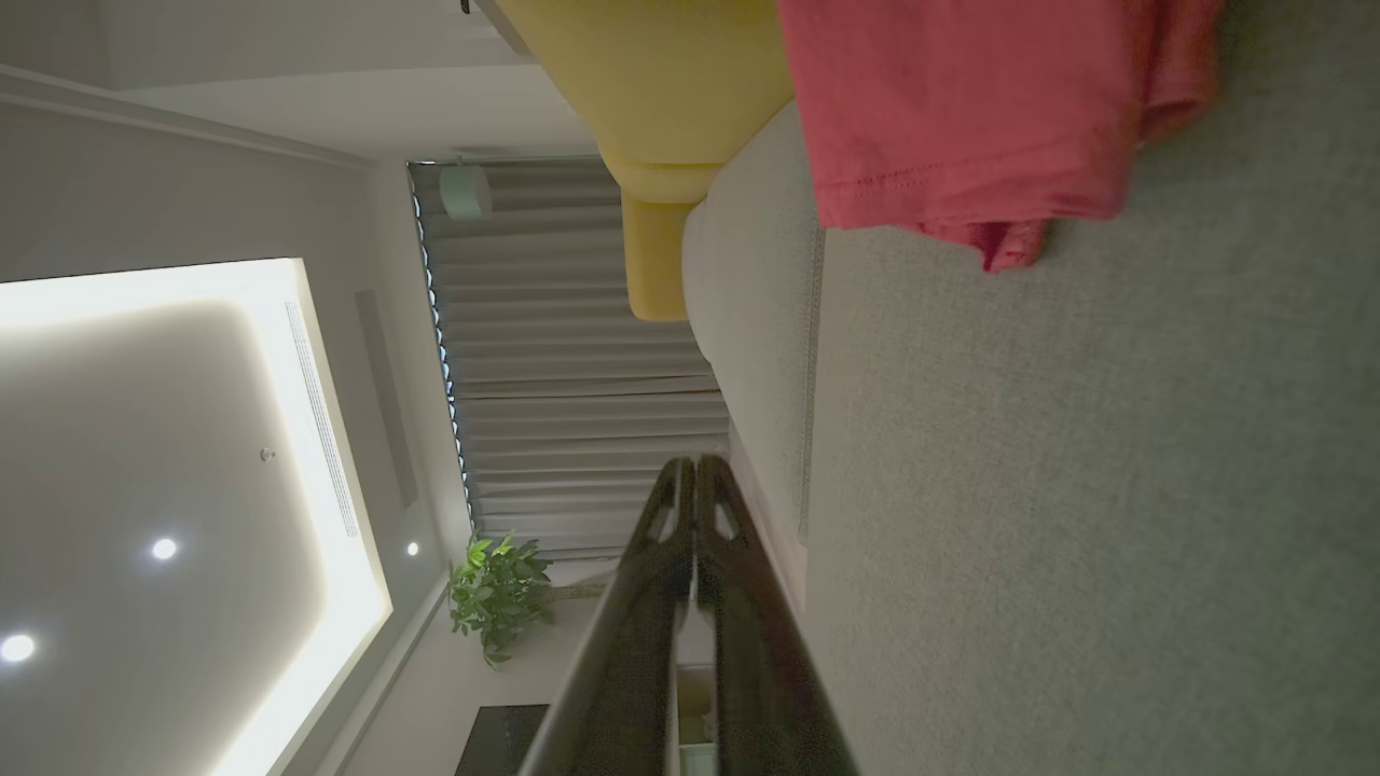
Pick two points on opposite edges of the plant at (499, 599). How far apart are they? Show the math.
Real size: about 60.2 cm
Endpoints: (449, 607), (546, 593)
Size in the image = sqrt((546 - 449)^2 + (607 - 593)^2) = 98 px
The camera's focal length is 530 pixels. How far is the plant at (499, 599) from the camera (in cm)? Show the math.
Distance from the camera = focal length * real size / size in the image = 530 * 60.2 / 98 = 325.6 cm
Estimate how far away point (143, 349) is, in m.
1.903
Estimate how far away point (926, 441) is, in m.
0.215
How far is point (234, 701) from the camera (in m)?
2.277
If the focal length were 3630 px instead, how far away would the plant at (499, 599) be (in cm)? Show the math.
Distance from the camera = focal length * real size / size in the image = 3630 * 60.2 / 98 = 2229.9 cm
